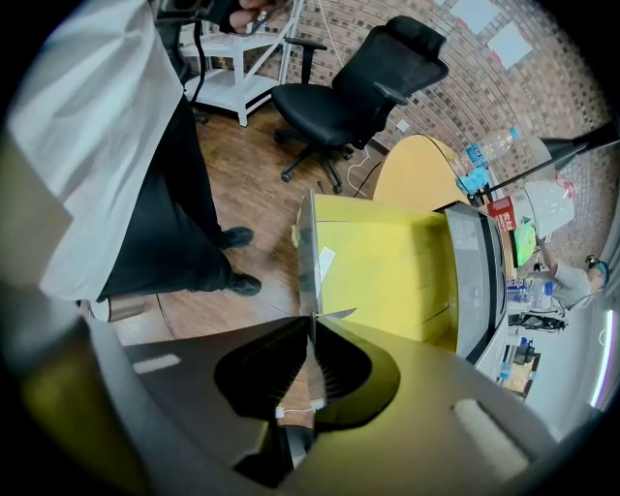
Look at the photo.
[request] Of the two, the surface at (339, 127) and the small white slip at pixel (325, 261), which is closest to the camera? Answer in JSON.
[reply] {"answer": "small white slip at pixel (325, 261)"}
[request] Which is the far one, the surface at (241, 186) or the surface at (263, 340)? Answer in JSON.
[reply] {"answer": "surface at (241, 186)"}
[request] Depth comparison between the surface at (314, 186) and the surface at (241, 293): which is farther? Answer in JSON.
[reply] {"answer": "surface at (314, 186)"}
[request] Distance of the surface at (206, 150) from the lens? Give it in millimeters. Answer in JSON.
[reply] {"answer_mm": 848}
[request] At what distance from the camera does the surface at (281, 334) appear? Give it in millimeters. Answer in JSON.
[reply] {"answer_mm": 75}
[request] Can you measure the surface at (241, 186) to the small white slip at pixel (325, 261)? Give it in millimeters. Answer in JSON.
[reply] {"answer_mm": 967}
